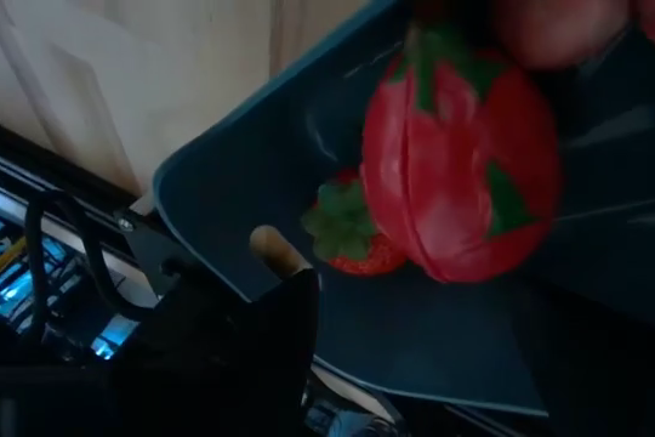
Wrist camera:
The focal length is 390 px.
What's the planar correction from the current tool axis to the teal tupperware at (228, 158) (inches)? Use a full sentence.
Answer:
Pointing the fingers straight at the teal tupperware at (228, 158) calls for a shift of 2.2 inches left and 1.3 inches up.
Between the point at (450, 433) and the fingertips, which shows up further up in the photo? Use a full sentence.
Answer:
In the photo, the fingertips appear further up.
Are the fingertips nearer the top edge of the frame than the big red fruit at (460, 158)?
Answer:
No.
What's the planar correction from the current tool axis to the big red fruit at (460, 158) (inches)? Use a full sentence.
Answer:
Pointing the fingers straight at the big red fruit at (460, 158) calls for a shift of 0.2 inches right and 1.6 inches up.
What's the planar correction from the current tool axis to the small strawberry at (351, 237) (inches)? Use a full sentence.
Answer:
Pointing the fingers straight at the small strawberry at (351, 237) calls for a shift of 0.7 inches left and 0.4 inches up.
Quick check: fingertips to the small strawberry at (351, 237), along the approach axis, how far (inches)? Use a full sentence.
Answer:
Projected onto the approach axis, the distance from the fingertips to the small strawberry at (351, 237) comes to 0.6 inches.
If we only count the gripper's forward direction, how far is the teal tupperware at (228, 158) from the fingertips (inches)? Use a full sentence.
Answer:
The approach depth from the fingertips to the teal tupperware at (228, 158) is about 0.9 inches.
